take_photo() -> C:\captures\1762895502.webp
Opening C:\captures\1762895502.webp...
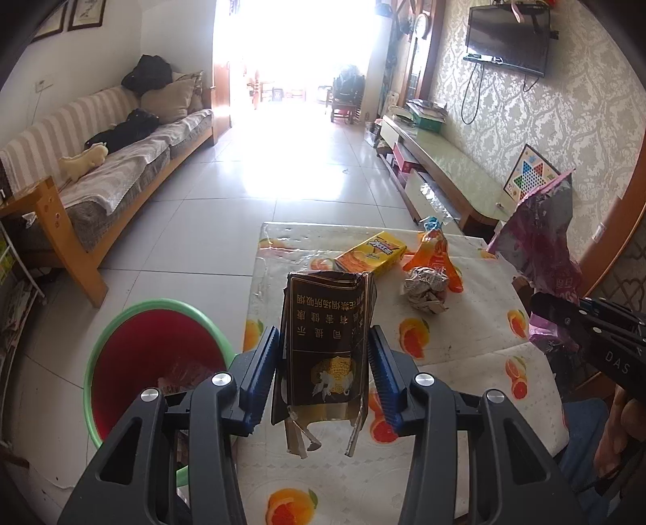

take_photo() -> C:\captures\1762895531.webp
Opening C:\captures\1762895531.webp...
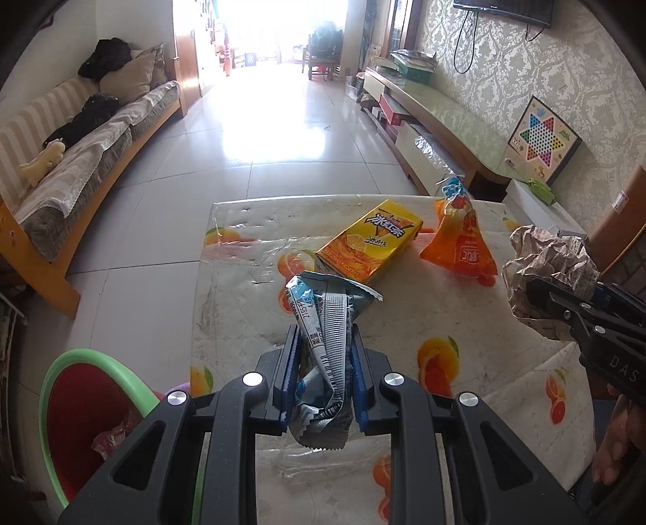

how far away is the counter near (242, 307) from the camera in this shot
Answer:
Around 23.7 cm.
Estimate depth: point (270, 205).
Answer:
Around 32.3 cm.
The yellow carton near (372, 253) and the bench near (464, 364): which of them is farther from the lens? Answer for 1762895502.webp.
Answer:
The yellow carton.
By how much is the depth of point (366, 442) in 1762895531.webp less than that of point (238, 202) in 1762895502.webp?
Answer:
113.4 cm.
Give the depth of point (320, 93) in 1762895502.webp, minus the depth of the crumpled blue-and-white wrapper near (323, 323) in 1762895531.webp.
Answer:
372.5 cm.
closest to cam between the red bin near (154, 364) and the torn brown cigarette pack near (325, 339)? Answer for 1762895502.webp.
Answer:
The torn brown cigarette pack.
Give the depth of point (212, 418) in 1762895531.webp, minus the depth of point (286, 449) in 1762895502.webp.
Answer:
-15.9 cm.
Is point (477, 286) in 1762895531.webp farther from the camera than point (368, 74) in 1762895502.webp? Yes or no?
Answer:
No.
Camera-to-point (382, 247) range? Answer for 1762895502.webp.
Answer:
Around 40.8 cm.
